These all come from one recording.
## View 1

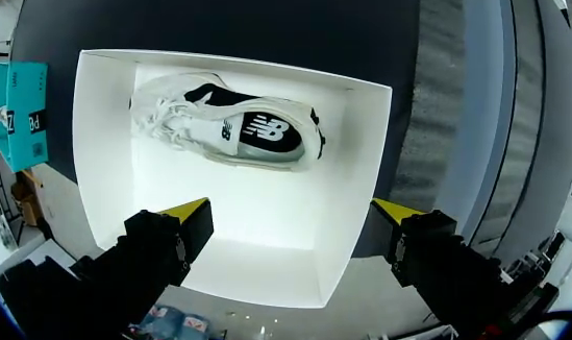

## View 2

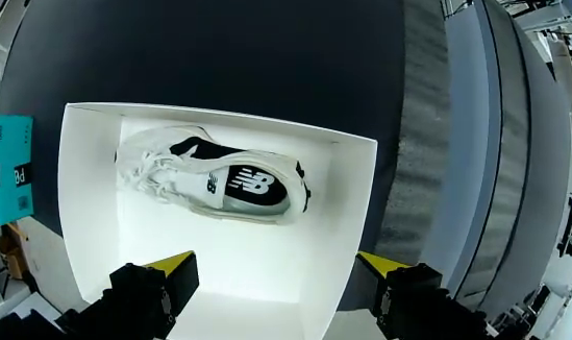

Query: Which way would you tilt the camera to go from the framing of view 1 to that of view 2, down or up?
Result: Up
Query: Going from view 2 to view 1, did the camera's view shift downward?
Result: Yes
